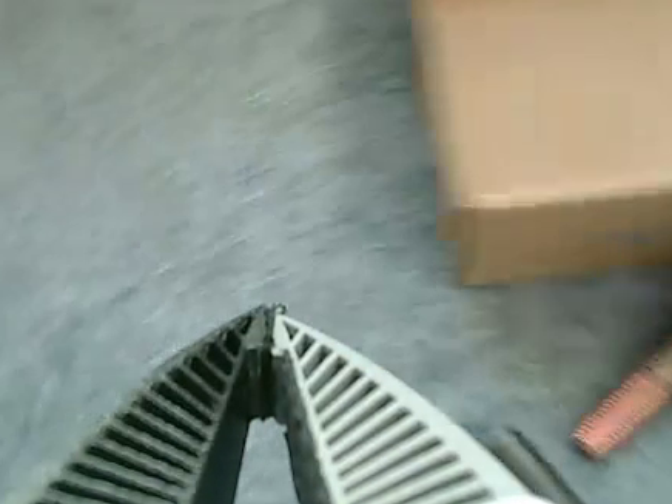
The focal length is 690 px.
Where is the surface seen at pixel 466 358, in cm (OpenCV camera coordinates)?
(4.0, 3.2, 21.7)

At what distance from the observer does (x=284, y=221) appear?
0.25 m

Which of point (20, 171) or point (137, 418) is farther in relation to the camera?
point (20, 171)

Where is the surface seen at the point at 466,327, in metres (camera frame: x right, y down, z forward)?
(0.041, 0.024, 0.221)

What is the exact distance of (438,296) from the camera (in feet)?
0.74

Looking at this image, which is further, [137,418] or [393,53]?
[393,53]

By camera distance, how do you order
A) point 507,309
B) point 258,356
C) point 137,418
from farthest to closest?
point 507,309 > point 258,356 > point 137,418

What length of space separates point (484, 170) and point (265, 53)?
10.6 centimetres

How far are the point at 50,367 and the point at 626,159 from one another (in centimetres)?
20.7

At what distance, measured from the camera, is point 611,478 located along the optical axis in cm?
19.8

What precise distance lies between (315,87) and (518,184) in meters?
0.09

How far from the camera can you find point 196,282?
0.24 metres

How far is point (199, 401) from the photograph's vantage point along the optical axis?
10.6cm

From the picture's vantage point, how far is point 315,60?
278mm

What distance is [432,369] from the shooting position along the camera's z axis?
0.22 meters

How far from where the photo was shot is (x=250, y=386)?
118 millimetres

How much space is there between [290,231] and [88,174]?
88mm

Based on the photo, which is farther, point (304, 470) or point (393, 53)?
point (393, 53)

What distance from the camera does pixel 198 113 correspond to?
0.905ft

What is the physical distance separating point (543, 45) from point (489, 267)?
0.10m

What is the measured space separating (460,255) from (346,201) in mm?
52

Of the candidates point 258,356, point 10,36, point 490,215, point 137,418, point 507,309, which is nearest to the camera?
point 137,418

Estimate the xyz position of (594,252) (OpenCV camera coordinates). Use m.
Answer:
(0.077, 0.000, 0.210)
